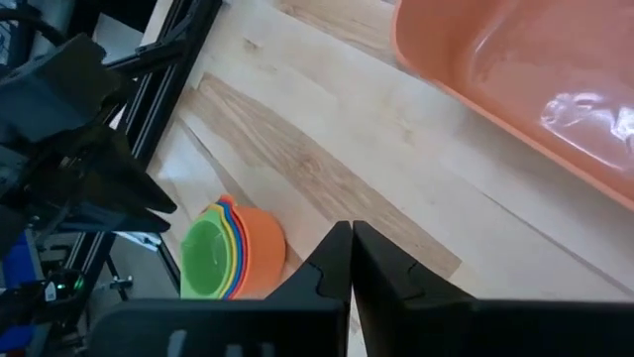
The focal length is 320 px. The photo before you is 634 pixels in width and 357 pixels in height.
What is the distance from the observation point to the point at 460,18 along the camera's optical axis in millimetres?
198

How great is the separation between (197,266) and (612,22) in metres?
0.326

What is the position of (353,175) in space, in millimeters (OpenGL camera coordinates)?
(26, 5, -266)

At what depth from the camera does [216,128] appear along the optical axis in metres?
0.386

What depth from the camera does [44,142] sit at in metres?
0.200

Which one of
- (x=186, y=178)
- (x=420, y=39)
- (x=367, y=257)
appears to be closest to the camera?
(x=367, y=257)

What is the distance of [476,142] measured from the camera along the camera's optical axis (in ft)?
0.693

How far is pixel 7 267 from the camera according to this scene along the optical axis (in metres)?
1.783

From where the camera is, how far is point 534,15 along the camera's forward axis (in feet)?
0.645

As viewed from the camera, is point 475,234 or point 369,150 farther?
point 369,150

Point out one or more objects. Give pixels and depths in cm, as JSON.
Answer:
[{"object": "basket", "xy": [515, 89], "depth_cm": 19.8}]

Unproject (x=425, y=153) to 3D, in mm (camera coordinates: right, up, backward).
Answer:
(74, 20, -231)

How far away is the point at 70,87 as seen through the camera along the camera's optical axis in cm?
18.1

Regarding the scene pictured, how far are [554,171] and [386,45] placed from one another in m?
0.154

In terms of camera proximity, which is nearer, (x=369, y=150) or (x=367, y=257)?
(x=367, y=257)

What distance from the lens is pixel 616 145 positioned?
16.7cm

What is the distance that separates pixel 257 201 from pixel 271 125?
8.0 centimetres

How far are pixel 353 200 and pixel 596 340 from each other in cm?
22.8
